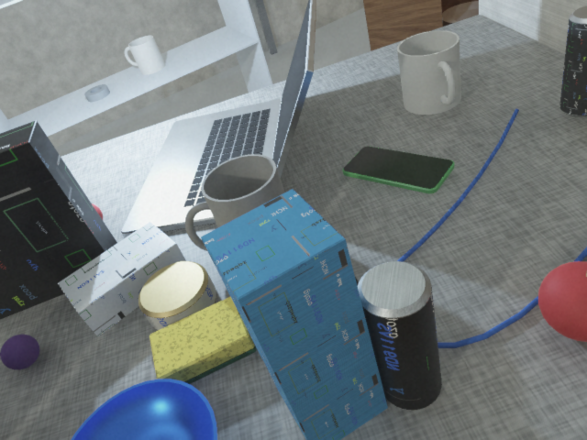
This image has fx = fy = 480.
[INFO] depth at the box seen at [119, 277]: 57.1 cm
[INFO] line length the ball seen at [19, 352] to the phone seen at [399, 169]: 51.6 cm
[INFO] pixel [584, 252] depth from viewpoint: 48.0 cm
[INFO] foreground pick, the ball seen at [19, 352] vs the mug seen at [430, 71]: The ball
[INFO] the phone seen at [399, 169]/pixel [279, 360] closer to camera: Pixel [279, 360]
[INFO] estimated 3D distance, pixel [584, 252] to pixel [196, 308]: 40.7 cm
